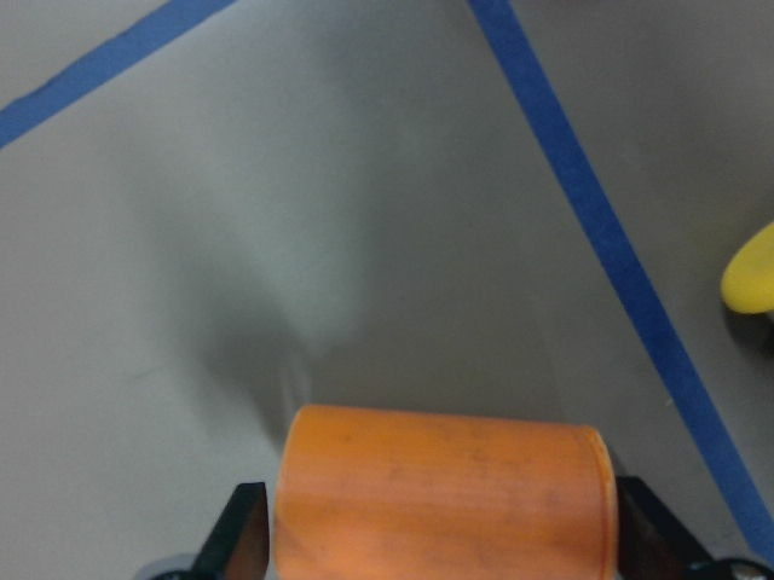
fingertips to the plain orange cylinder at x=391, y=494 under 1 cm? Reply YES or NO. -> NO
